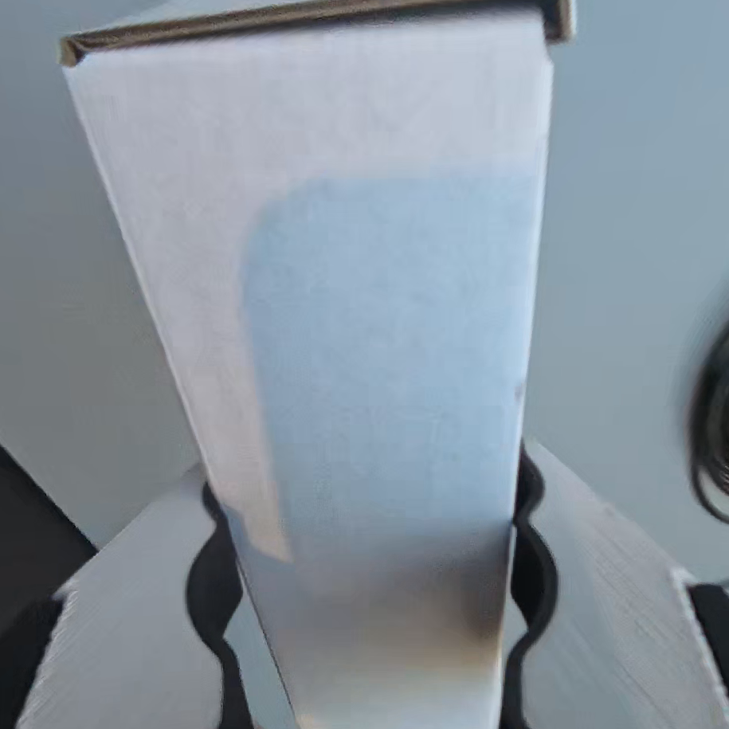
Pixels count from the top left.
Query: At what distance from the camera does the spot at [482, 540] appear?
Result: ~10.9 cm.
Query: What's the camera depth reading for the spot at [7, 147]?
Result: ~29.5 cm.
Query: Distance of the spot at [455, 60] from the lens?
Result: ~7.5 cm.
